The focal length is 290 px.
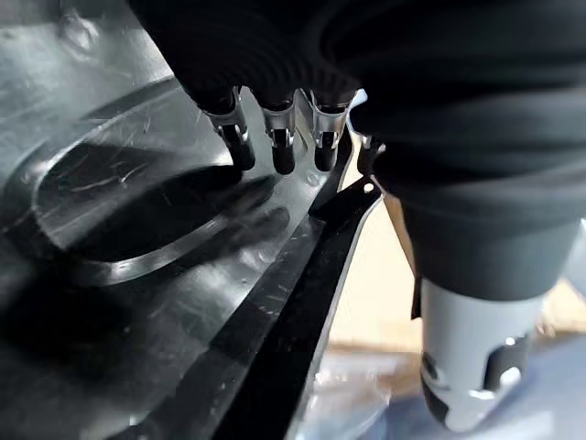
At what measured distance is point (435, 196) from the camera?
0.061m

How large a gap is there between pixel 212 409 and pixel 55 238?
0.263 feet

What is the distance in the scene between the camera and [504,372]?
3.21 inches

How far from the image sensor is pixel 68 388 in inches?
3.30

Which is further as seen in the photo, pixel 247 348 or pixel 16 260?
pixel 247 348

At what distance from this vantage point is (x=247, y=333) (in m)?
0.122

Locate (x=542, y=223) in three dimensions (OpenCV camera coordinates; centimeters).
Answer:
(4.2, -0.2, 5.0)

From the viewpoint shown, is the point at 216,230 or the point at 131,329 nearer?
the point at 131,329

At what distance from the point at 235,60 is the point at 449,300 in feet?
0.265

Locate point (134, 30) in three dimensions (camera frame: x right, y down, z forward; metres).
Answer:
(-0.077, -0.096, 0.134)

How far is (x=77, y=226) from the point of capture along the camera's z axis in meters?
0.099

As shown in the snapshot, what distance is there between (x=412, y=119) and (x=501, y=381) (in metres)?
0.078

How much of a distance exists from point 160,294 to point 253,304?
0.039 metres

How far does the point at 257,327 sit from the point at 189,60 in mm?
99

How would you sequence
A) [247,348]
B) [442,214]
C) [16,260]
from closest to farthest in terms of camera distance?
[442,214] < [16,260] < [247,348]

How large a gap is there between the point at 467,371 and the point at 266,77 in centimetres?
10.0

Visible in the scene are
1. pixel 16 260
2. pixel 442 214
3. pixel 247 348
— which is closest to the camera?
pixel 442 214

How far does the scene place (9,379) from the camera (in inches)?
3.08

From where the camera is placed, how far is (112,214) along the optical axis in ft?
0.349

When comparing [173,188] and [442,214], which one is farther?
[173,188]

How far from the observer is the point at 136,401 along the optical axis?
0.093 m

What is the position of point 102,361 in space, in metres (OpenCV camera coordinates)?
(-0.063, 0.040, 0.091)

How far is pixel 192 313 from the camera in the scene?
11.4 centimetres
